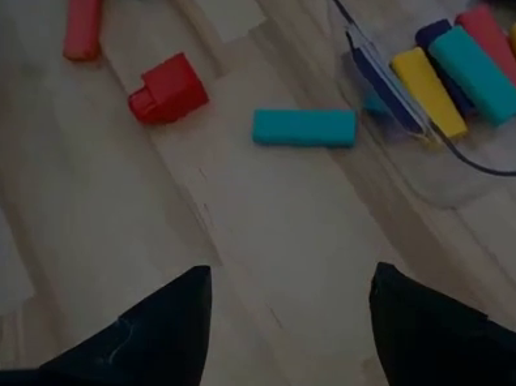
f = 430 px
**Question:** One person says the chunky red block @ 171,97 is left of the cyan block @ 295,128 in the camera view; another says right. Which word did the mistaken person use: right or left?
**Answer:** Right

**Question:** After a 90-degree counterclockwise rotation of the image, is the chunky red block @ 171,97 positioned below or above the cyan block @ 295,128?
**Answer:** Below

